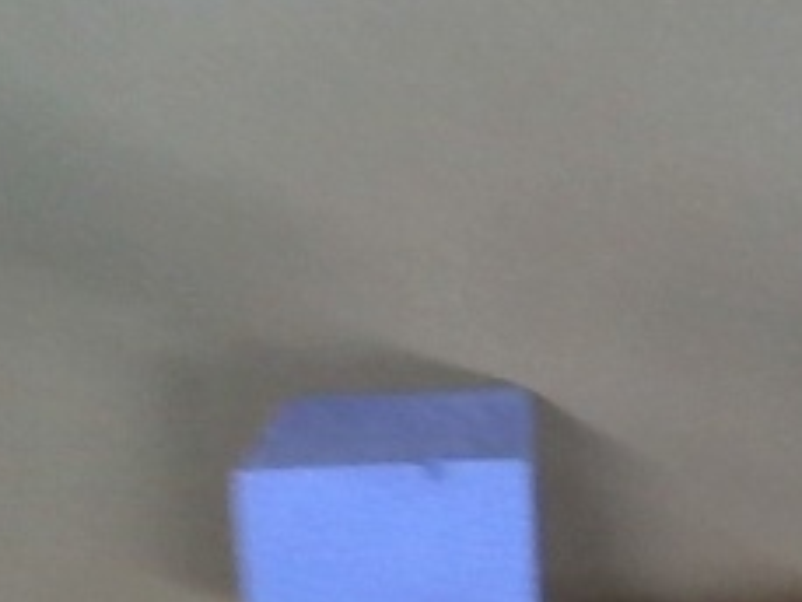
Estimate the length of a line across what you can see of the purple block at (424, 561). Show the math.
Actual span ≈ 6.3 cm
Edges: (234, 571), (542, 556)
Span in pixels = √((542 − 234)² + (571 − 556)²) = 308 px
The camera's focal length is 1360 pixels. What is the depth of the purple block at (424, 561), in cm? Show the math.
Depth = focal length × actual span / span in pixels = 1360 × 6.3 / 308 = 27.8 cm
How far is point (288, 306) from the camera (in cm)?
32.7
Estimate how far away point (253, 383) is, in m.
0.33
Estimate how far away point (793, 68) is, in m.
0.31
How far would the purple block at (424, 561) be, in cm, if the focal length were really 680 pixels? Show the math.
Depth = focal length × actual span / span in pixels = 680 × 6.3 / 308 = 13.9 cm
